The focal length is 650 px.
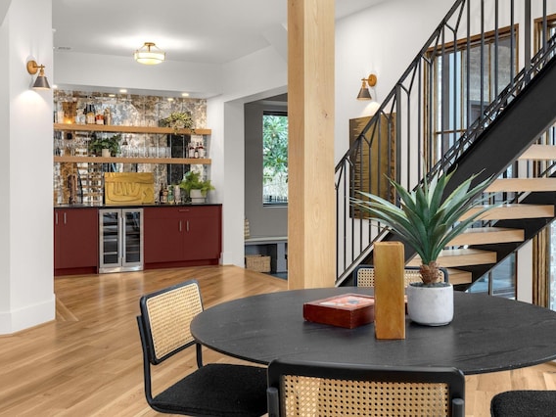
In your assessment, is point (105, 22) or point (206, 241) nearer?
point (105, 22)

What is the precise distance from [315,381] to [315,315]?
0.68 metres

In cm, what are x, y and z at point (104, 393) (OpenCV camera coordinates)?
(-102, 109, 384)

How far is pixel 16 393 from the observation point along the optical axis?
12.7 feet

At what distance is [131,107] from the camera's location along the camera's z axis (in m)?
9.78

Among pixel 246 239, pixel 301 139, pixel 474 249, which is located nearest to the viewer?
pixel 301 139

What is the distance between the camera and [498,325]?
218 centimetres

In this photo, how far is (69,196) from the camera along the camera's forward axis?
30.3 ft

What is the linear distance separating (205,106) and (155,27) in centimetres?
302

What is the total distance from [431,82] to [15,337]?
4.01 meters

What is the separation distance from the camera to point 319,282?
3.69 metres

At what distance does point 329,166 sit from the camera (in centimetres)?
369

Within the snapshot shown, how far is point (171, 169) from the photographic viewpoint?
1002 centimetres

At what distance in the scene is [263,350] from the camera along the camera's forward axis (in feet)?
6.27

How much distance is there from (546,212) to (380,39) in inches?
105

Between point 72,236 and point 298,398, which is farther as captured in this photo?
point 72,236

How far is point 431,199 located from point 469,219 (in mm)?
148

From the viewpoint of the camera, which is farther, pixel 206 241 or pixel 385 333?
pixel 206 241

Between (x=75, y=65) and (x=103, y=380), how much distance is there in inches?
226

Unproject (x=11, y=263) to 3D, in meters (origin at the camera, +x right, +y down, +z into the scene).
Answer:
(-2.20, 0.46, 5.39)

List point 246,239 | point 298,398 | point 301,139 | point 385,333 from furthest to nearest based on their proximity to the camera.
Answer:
1. point 246,239
2. point 301,139
3. point 385,333
4. point 298,398

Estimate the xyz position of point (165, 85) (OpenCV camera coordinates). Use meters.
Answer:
(-1.59, -1.75, 9.26)

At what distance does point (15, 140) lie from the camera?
5397 mm
